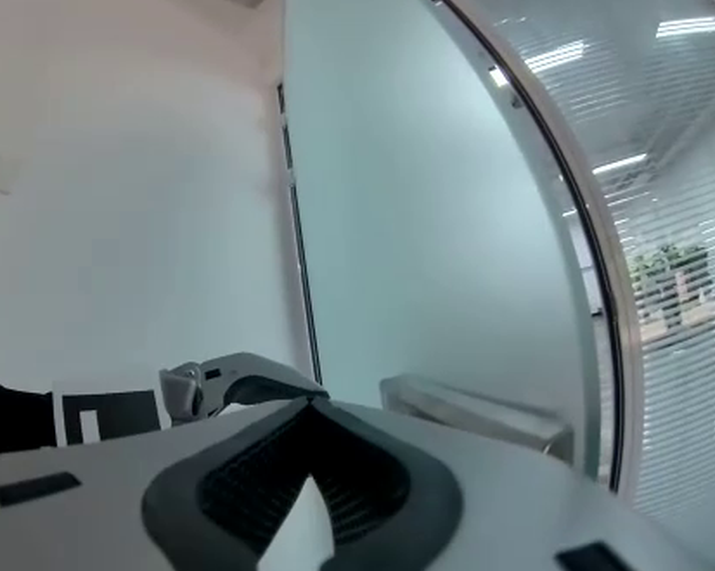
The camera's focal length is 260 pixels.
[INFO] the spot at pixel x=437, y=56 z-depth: 74.0 centimetres
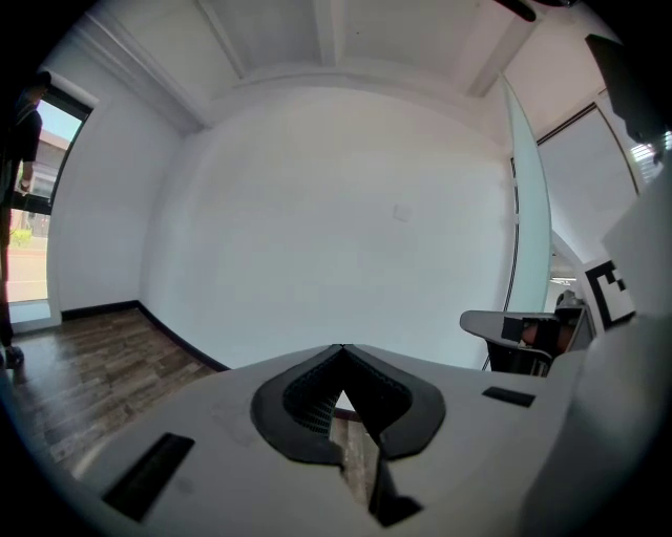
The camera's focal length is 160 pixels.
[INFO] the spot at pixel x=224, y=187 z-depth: 93.5 centimetres
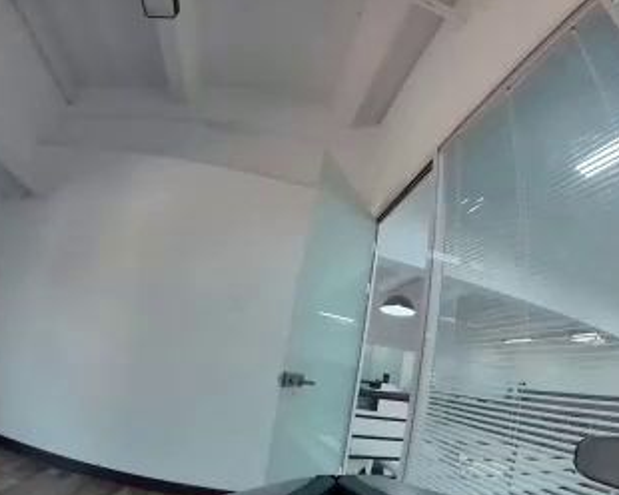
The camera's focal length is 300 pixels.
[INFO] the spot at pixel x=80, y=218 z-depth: 212.4 centimetres
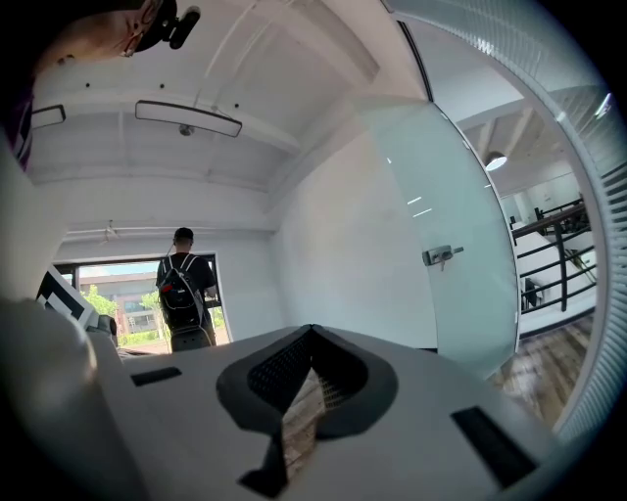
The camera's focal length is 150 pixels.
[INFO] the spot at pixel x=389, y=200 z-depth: 131.8 centimetres
